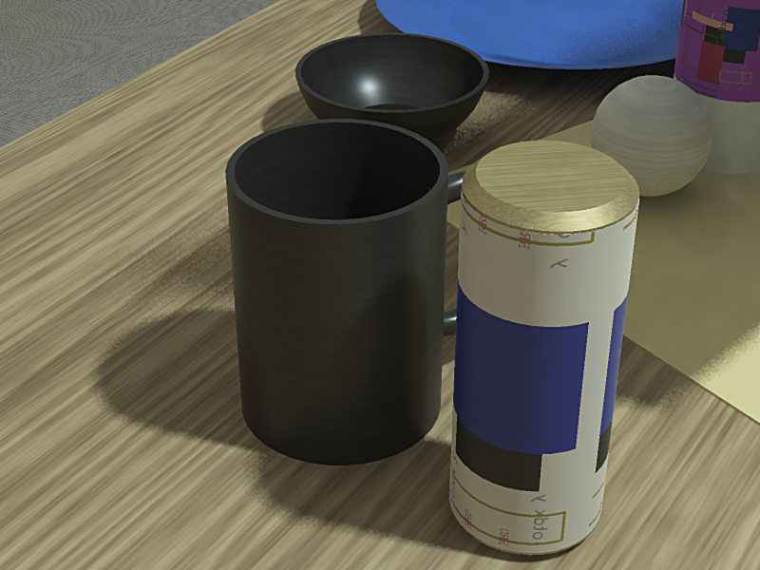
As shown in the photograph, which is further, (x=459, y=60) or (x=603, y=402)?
(x=459, y=60)

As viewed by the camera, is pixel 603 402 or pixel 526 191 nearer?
pixel 526 191

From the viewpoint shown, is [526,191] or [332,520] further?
[332,520]

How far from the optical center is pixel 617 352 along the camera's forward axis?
42.1 centimetres

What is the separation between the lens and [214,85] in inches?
30.36

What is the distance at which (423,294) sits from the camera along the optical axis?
470mm

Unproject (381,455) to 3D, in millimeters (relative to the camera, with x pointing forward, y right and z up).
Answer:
(496, 1, -63)

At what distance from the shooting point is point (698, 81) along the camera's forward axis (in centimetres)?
66.3

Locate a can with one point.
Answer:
[538, 341]

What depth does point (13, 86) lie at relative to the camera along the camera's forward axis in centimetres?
282.8

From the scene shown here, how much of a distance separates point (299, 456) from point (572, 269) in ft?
0.501

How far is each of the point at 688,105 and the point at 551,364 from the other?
26.3 centimetres

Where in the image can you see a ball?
(654, 132)

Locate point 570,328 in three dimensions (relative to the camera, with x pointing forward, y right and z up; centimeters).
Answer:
(40.0, 5.7, -1.3)

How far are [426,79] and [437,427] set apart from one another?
0.933 ft

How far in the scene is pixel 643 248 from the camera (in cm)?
62.0

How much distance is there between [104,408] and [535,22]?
434 mm

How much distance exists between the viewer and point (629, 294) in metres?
0.588

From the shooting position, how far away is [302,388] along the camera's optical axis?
47.7 centimetres
